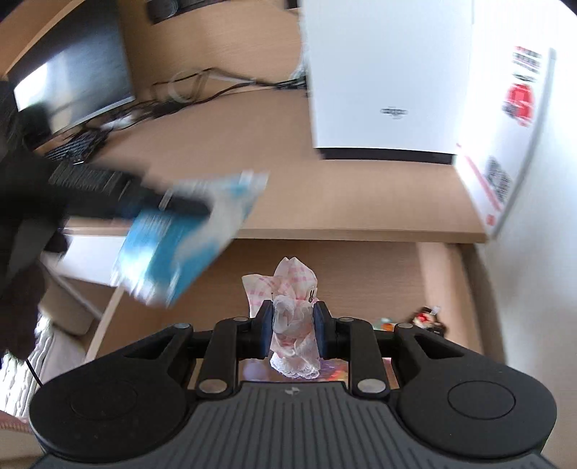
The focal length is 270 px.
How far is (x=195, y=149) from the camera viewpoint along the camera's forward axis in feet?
1.56

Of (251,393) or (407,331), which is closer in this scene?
(251,393)

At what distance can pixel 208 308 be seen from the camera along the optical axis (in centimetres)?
37.8

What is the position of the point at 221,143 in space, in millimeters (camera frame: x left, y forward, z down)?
(138, 476, -193)

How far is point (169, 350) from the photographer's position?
72 millimetres

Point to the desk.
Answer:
(361, 235)

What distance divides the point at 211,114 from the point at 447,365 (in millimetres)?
696

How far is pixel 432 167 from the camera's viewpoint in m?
0.36

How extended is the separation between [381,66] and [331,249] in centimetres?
28.1

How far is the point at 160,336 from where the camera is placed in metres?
0.08

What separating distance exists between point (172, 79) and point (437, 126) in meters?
0.75

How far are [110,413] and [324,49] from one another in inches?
15.50

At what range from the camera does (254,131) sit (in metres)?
0.50

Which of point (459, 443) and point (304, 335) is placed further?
point (304, 335)

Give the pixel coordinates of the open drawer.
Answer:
(444, 274)

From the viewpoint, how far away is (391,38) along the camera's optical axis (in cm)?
26.7

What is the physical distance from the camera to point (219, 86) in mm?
700

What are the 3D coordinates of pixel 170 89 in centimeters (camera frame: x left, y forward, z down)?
(39.1, 69.0, -48.9)

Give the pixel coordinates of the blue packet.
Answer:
(173, 253)
